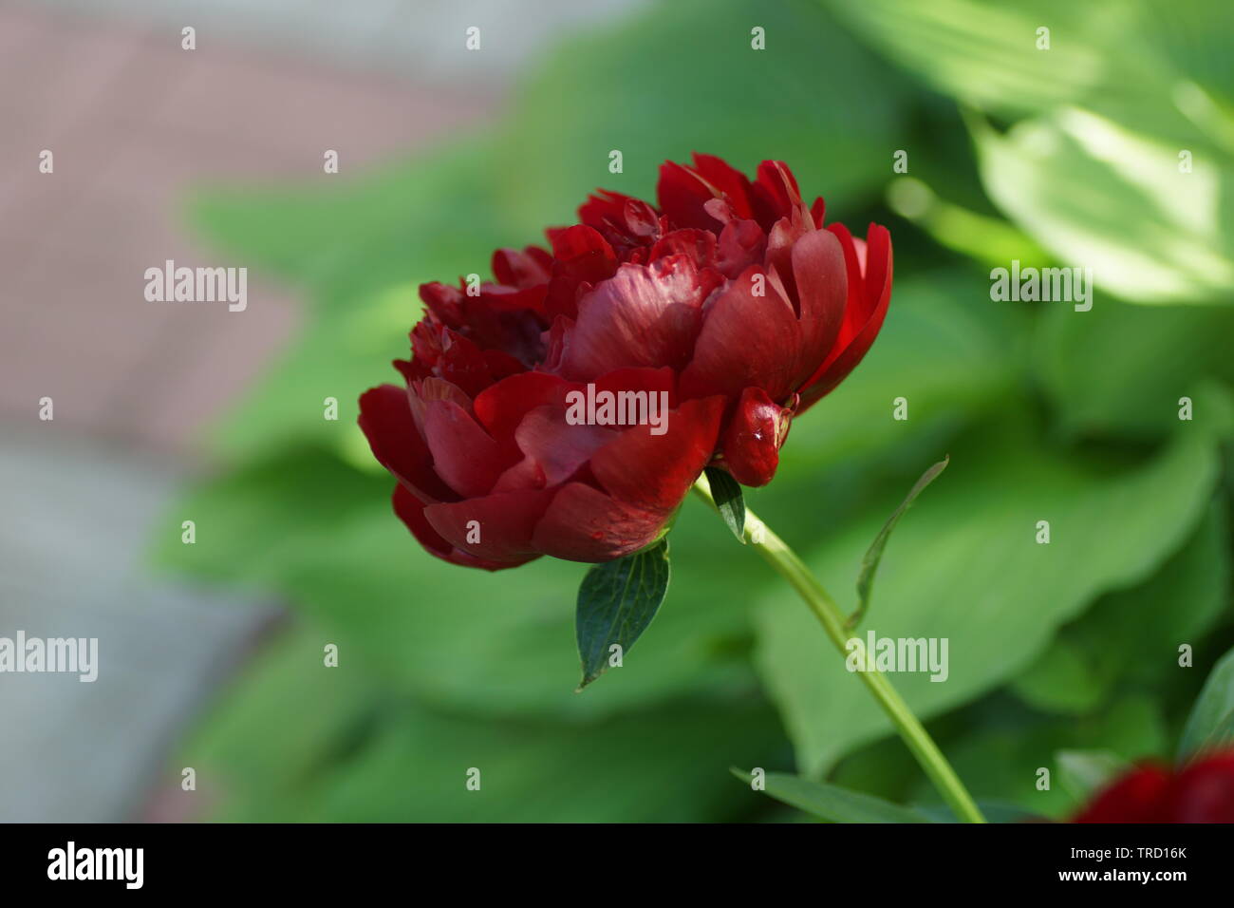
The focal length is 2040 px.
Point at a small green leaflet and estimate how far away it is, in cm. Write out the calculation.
Pixel: (833, 801)
Endpoints: (732, 771), (932, 821)
Size in pixels = sqrt((932 - 732)^2 + (821 - 771)^2) = 206 px
True size ≈ 4.7 cm
Distance from the camera = focal length * true size / size in pixels = 2040 * 4.7 / 206 = 46.5 cm
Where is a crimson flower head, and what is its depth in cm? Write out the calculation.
Pixel: (622, 366)
Endpoints: (396, 496), (877, 225)
Size in pixels = sqrt((877 - 396)^2 + (496 - 225)^2) = 552 px
True size ≈ 11.7 cm
Distance from the camera = focal length * true size / size in pixels = 2040 * 11.7 / 552 = 43.2 cm
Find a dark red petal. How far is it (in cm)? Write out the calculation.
Pixel: (858, 317)
Endpoints: (806, 406), (888, 234)
Size in pixels = sqrt((888 - 806)^2 + (406 - 234)^2) = 191 px
True size ≈ 4.2 cm
Distance from the camera = focal length * true size / size in pixels = 2040 * 4.2 / 191 = 44.9 cm
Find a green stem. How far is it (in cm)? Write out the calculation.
Pixel: (856, 646)
Endpoints: (703, 476), (982, 822)
Size in pixels = sqrt((982 - 703)^2 + (822 - 476)^2) = 444 px
True size ≈ 9.9 cm
Distance from the camera = focal length * true size / size in pixels = 2040 * 9.9 / 444 = 45.5 cm
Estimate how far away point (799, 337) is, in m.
0.43
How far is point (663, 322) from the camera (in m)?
0.43
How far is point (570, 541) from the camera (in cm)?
42.4
